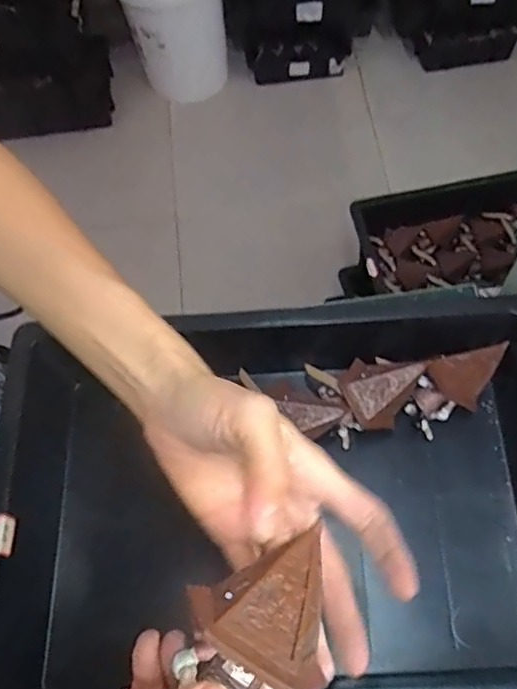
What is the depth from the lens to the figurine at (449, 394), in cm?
53.0
